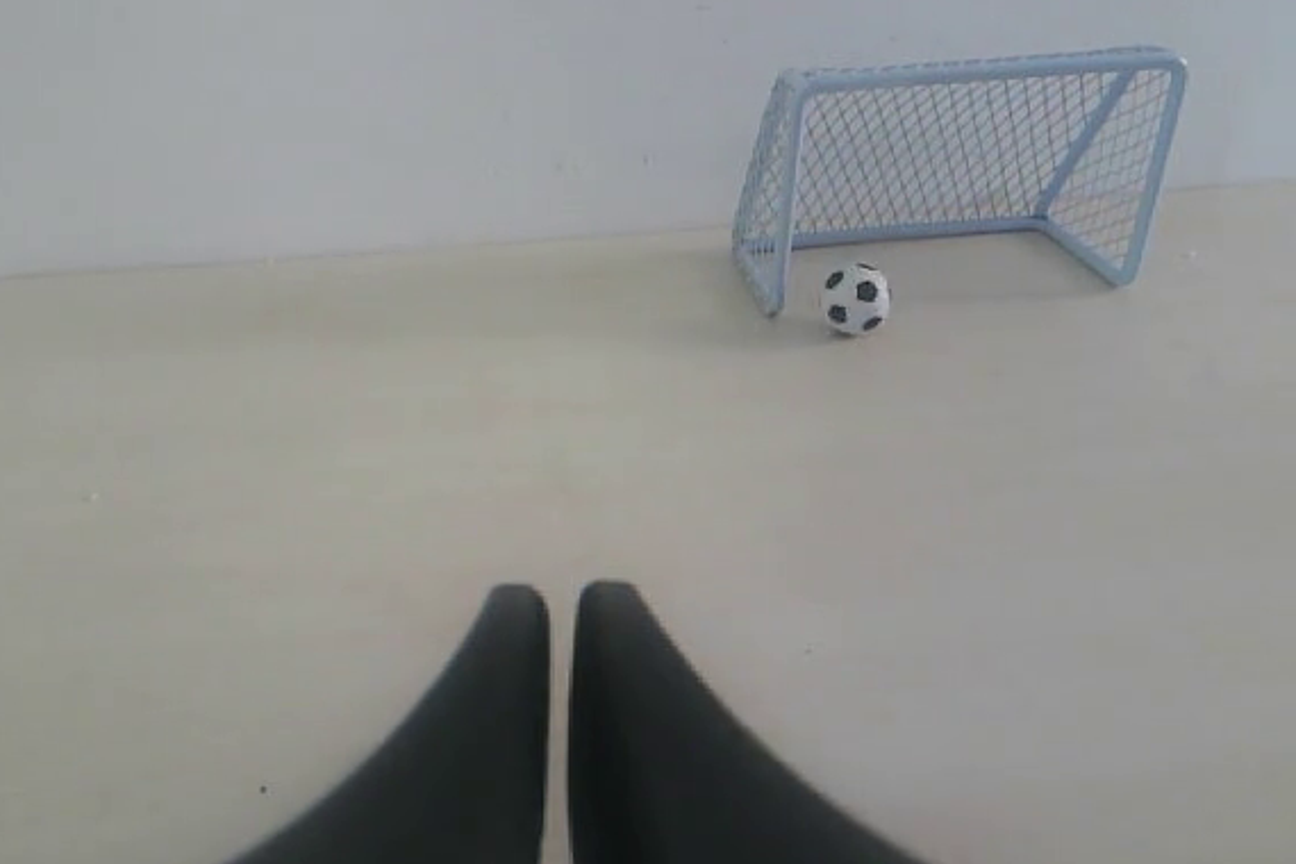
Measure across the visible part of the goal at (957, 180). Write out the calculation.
True size ≈ 22.6 cm
Endpoints: (743, 195), (1163, 167)
Apparent size = √((1163 − 743)² + (195 − 167)²) = 421 px
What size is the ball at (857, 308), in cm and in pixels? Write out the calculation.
True size ≈ 3.6 cm
Endpoints: (844, 267), (866, 334)
Apparent size = √((866 − 844)² + (334 − 267)²) = 71 px
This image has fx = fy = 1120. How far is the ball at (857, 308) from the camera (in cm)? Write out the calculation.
Distance from the camera = focal length × true size / apparent size = 1120 × 3.6 / 71 = 56.8 cm
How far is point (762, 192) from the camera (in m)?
0.634
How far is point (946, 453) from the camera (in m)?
0.484
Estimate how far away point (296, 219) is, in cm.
69.1
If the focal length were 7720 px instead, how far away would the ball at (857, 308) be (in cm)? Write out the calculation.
Distance from the camera = focal length × true size / apparent size = 7720 × 3.6 / 71 = 391.4 cm
